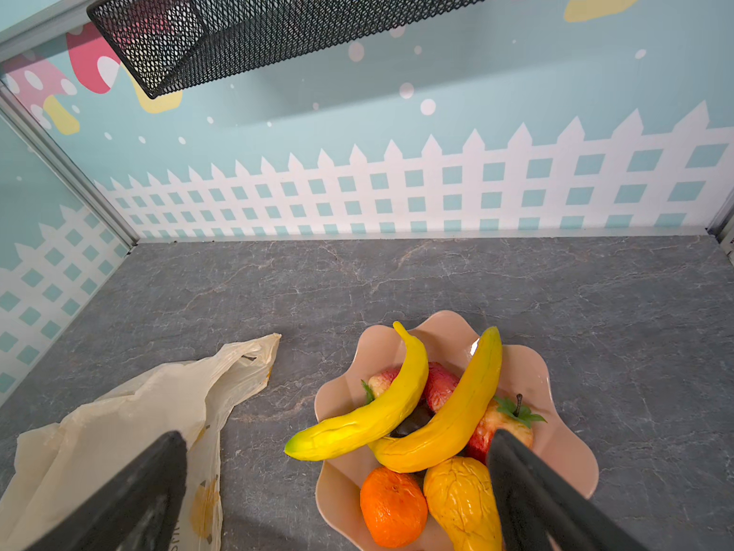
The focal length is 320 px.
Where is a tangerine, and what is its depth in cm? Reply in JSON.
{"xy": [390, 506], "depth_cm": 27.9}
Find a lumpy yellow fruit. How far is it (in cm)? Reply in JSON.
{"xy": [462, 502], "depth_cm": 26.5}
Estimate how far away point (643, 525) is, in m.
0.280
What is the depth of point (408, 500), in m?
0.285
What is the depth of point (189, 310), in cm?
62.2
